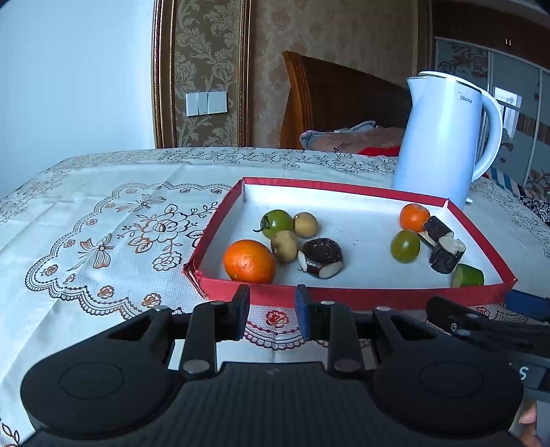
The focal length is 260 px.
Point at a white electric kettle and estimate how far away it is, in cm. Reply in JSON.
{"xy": [438, 151], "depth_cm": 33.7}
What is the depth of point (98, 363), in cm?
5.1
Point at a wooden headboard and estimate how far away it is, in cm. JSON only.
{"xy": [329, 97], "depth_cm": 123.6}
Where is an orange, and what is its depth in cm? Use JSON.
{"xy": [249, 261], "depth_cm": 19.8}
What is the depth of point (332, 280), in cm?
23.3
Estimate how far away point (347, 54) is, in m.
1.346
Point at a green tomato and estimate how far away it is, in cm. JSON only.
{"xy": [405, 244], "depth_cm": 24.2}
